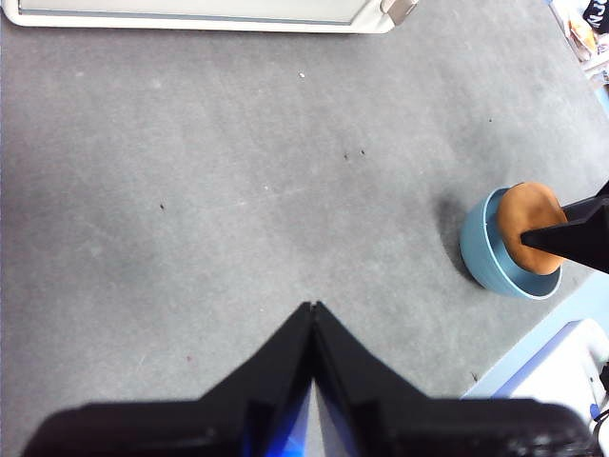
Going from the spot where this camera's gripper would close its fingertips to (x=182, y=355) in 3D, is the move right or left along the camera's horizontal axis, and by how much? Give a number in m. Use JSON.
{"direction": "left", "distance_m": 0.089}

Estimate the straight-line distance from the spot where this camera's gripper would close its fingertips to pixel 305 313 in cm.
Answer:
0.7

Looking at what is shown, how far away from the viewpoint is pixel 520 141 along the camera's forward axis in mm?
614

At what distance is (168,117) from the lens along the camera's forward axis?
34.5 cm

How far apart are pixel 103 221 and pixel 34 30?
0.151m

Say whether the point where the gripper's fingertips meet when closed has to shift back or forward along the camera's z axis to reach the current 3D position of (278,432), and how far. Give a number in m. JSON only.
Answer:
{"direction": "back", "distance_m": 0.046}

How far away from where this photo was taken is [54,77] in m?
0.310

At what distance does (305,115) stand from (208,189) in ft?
0.443

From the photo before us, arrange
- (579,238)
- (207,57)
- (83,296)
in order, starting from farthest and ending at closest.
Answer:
(207,57)
(579,238)
(83,296)

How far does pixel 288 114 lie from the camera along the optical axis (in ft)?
1.347

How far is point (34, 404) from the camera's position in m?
0.246

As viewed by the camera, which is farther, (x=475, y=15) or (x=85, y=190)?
(x=475, y=15)

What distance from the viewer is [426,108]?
527mm

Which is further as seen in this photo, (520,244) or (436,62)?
(436,62)

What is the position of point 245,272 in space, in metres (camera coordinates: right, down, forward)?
(-0.051, 0.034, 0.336)

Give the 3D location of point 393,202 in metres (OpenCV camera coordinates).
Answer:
(0.084, -0.028, 0.445)

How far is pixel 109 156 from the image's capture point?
1.022 ft

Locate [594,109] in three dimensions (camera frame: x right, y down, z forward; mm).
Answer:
(511, -217, 783)

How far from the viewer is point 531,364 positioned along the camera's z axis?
0.485 m

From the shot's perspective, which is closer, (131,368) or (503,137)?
(131,368)

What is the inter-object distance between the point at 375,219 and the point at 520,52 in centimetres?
47.8

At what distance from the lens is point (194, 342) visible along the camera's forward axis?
0.301 meters

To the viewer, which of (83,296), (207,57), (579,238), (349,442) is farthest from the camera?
(207,57)

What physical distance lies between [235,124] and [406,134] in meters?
0.210

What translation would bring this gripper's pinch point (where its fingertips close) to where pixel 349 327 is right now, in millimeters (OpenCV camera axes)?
(32, 54, 247)

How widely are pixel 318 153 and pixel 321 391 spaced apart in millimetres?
326

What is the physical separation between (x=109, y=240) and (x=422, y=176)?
32.9 cm
